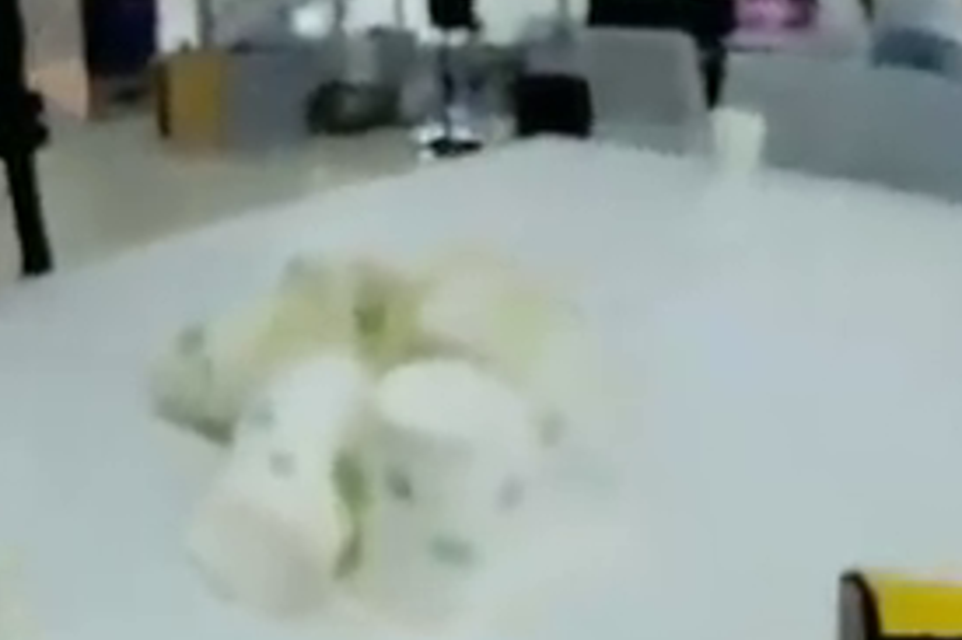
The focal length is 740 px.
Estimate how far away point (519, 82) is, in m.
4.554
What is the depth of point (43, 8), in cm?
487.8
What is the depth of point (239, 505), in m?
0.244
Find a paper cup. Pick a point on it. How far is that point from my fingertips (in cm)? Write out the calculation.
Where the fingertips would meet: pixel (467, 551), depth ≈ 12.8 cm
Paper cup: pixel (449, 438), depth ≈ 22.5 cm
Ahead = object depth − fingertip depth = 22.5 − 12.8 = 9.7 cm
Right of the fingertips ≈ 0.2 cm
Down from the fingertips ≈ 0.4 cm
Distance = √(ahead² + right² + down²) = √(9.7² + 0.2² + 0.4²) = 9.7 cm
